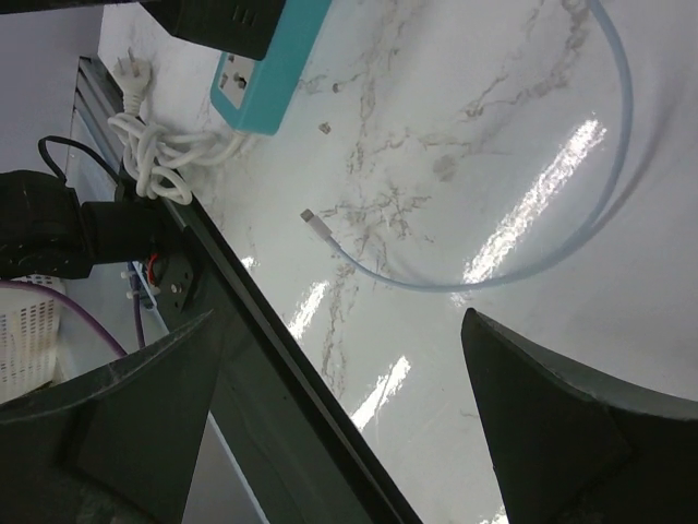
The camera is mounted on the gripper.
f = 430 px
In this photo, of pixel (531, 142) and pixel (53, 211), the one closer to the camera is pixel (531, 142).
The estimated depth of pixel (255, 150) from the camera is 32.8 cm.
In camera coordinates, pixel (396, 429) has a depth of 25.8 cm.
